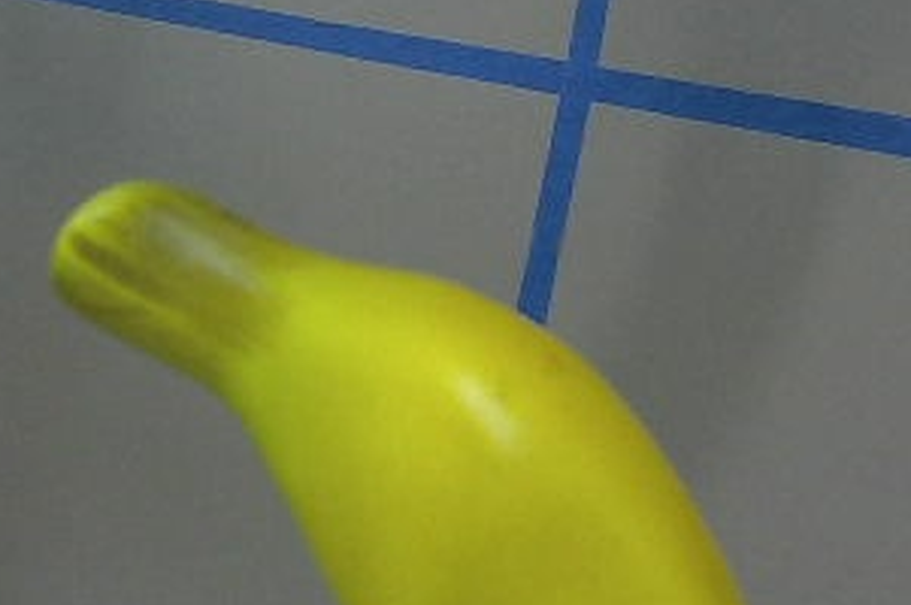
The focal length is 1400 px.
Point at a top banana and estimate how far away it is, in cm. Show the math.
Location: (528, 573)
Edge pixels: (334, 585), (613, 392)
Apparent span = sqrt((613 - 334)^2 + (585 - 392)^2) = 339 px
Actual span: about 3.4 cm
Depth = focal length * actual span / apparent span = 1400 * 3.4 / 339 = 14.0 cm
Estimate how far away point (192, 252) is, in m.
0.152
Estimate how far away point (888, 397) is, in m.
0.344
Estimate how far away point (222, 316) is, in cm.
14.9
